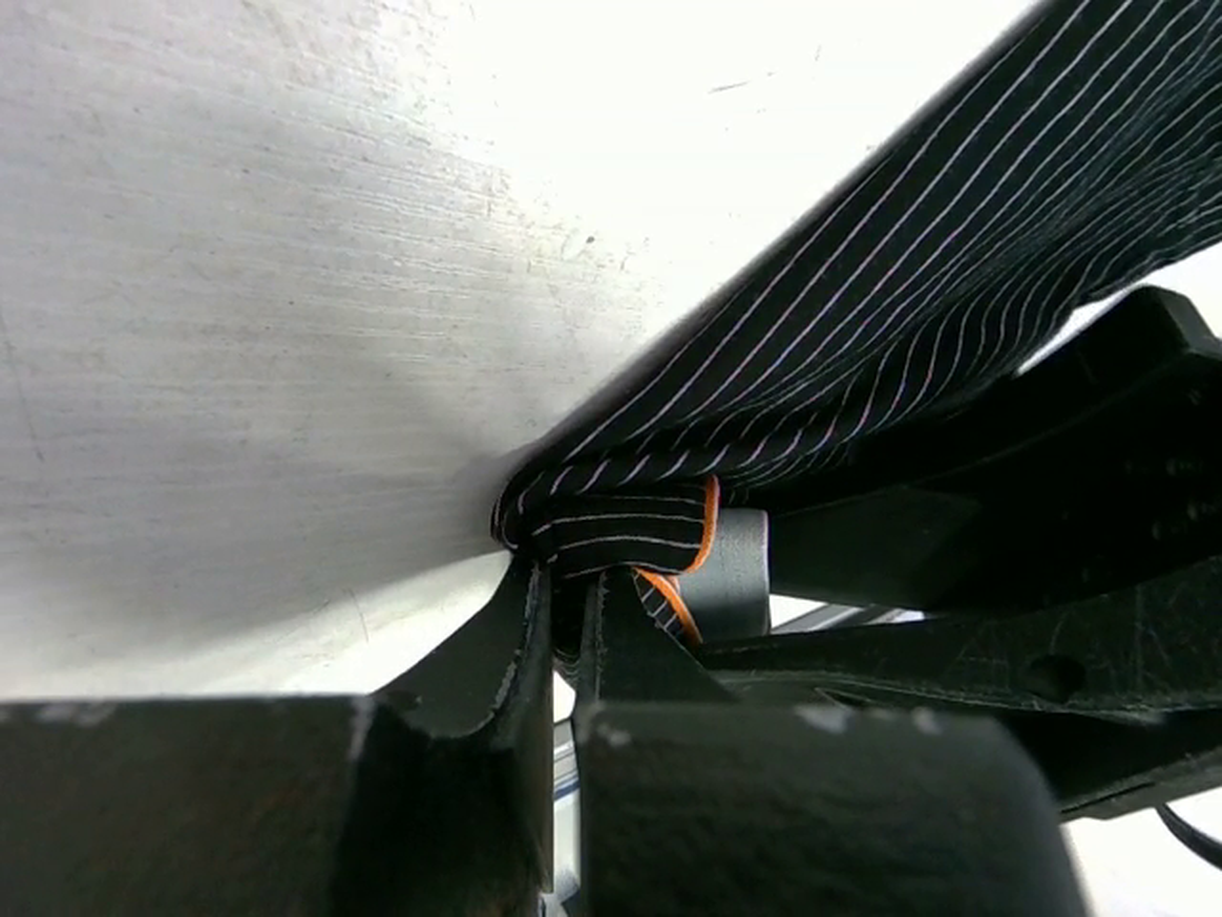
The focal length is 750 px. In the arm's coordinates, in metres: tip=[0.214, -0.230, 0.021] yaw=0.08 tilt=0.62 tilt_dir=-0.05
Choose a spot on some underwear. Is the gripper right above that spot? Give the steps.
Underwear: at (917, 287)
Where the gripper would land: (552, 514)
Offset right in the image ≈ 0.080 m
Offset up in the image ≈ 0.030 m
Image right, in the arm's axes = (cos(yaw), sin(yaw)) = (cos(0.08), sin(0.08)) = (0.997, 0.080)
Image up, in the arm's axes = (-sin(yaw), cos(yaw)) = (-0.080, 0.997)
Move = offset right · image right + offset up · image up = 0.080 · (0.997, 0.080) + 0.030 · (-0.080, 0.997) = (0.077, 0.036) m
New position = tip + move = (0.214, -0.230) + (0.077, 0.036) = (0.291, -0.194) m
Distance to move = √(0.077² + 0.036²) = 0.085 m
Lined up (within 0.02 m)? 0.085 ≥ 0.02, so no
